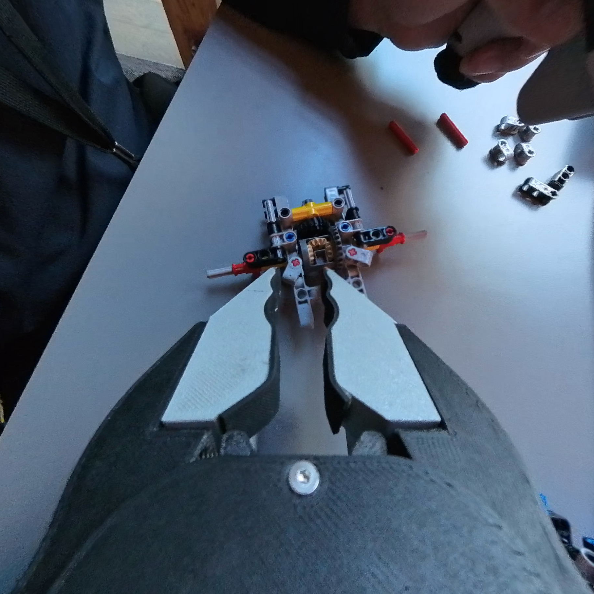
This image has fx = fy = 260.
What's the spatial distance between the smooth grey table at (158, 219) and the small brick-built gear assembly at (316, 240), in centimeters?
Roughly 10.8 centimeters in a straight line.
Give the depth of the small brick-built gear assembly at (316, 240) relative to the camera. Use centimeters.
I'd say 15.2 centimeters.
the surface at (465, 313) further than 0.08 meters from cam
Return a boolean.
true
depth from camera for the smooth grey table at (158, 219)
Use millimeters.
I'd estimate 176 millimeters.
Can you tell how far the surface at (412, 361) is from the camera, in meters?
Its depth is about 0.079 meters.
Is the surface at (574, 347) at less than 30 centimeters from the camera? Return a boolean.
true
